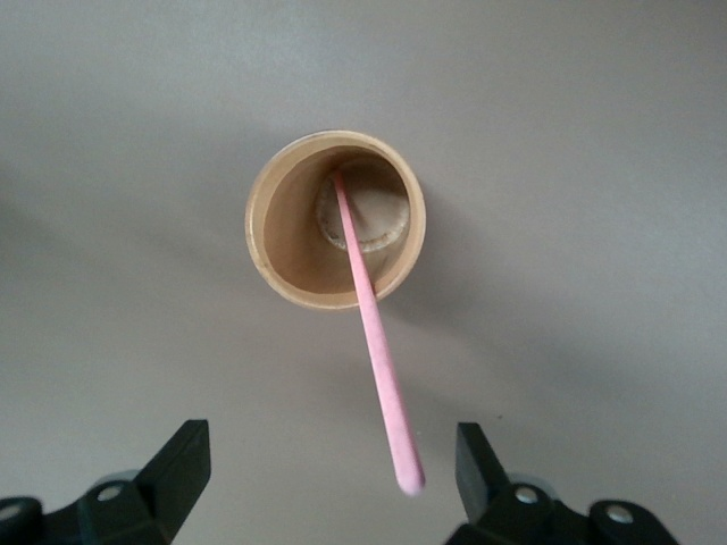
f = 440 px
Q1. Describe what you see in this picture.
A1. A tan cup with a pink stick leaning out of it sits on a plain grey surface, with two black gripper fingers at the bottom of the view.

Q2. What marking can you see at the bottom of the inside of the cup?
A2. There is a pale, whitish ring around the bottom of the cup's inside.

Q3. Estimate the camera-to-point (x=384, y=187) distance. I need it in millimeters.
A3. Looks like 307 millimeters.

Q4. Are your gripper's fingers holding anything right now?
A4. No, there is nothing held between the gripper's fingers.

